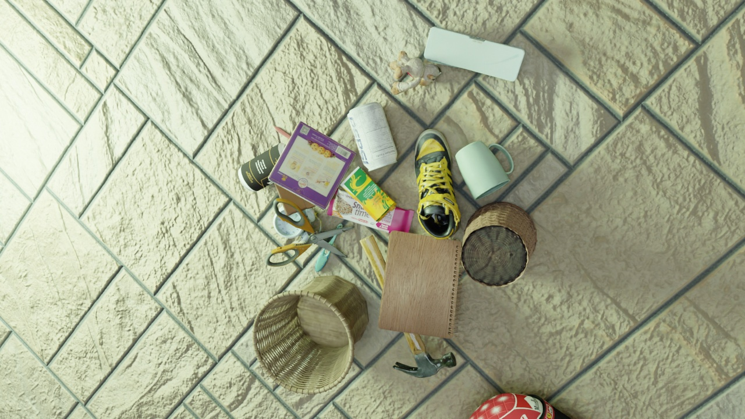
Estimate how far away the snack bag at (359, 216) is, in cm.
122.0
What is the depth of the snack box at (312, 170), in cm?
117.9
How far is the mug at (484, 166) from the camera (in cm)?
111.1
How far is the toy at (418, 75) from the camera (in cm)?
112.5
